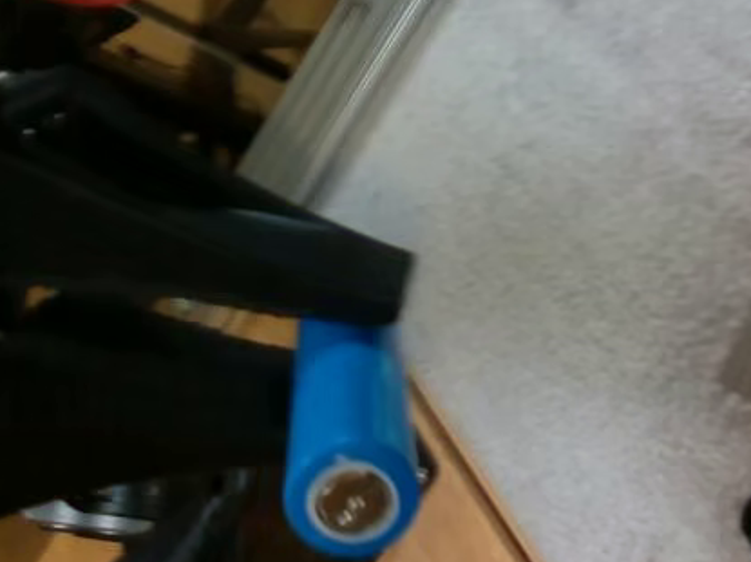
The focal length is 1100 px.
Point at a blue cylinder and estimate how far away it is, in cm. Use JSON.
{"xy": [351, 465], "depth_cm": 15.2}
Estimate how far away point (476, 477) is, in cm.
51.7
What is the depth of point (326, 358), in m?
0.177
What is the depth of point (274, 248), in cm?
18.2
